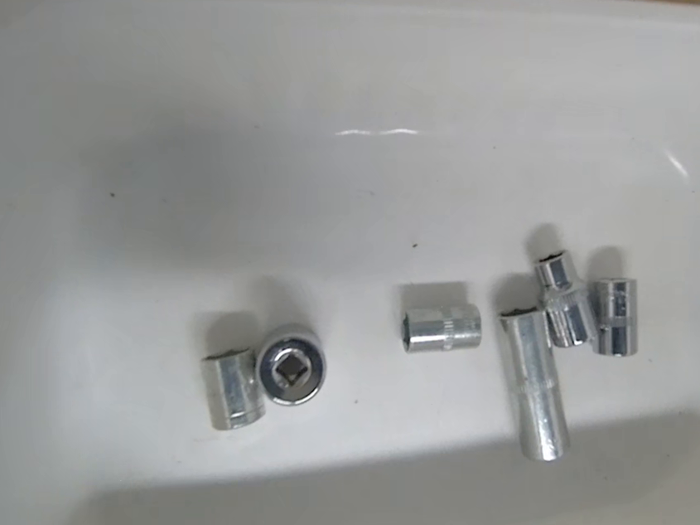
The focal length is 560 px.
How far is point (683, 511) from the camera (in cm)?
20.4
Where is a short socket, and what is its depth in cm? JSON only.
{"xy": [448, 328], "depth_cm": 18.5}
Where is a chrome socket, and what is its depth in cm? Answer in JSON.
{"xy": [564, 297], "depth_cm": 19.0}
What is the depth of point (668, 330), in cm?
21.6
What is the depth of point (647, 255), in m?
0.210
